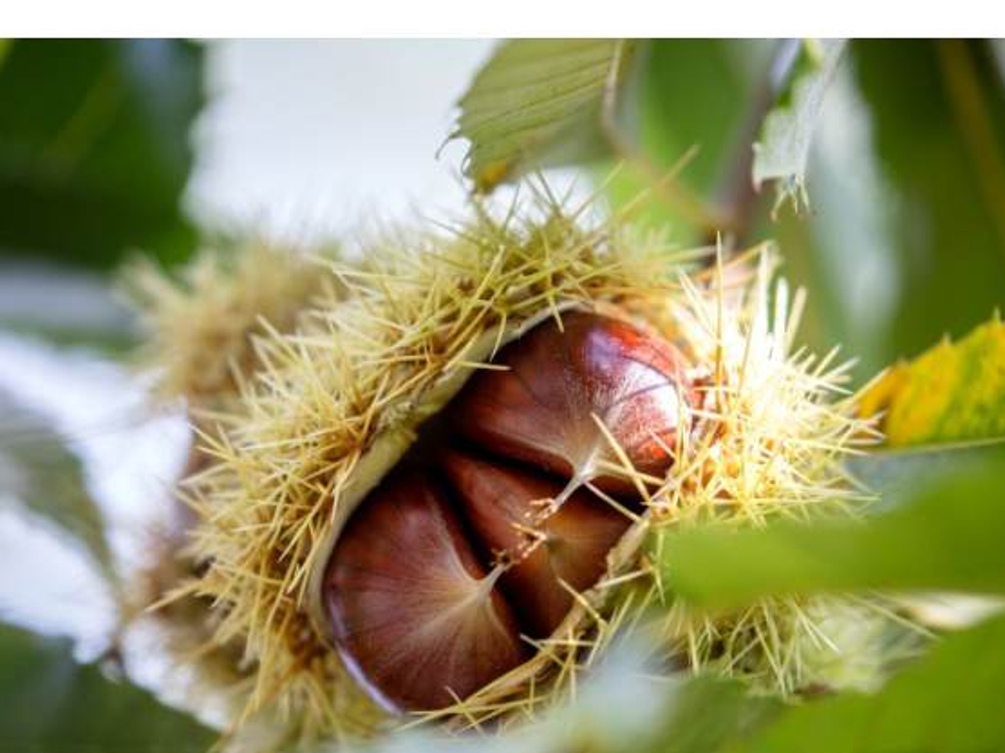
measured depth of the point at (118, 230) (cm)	33.2
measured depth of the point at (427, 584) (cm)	22.9
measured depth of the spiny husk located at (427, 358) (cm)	23.3
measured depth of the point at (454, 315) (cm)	23.6
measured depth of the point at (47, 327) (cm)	33.1
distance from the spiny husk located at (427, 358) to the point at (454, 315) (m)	0.008
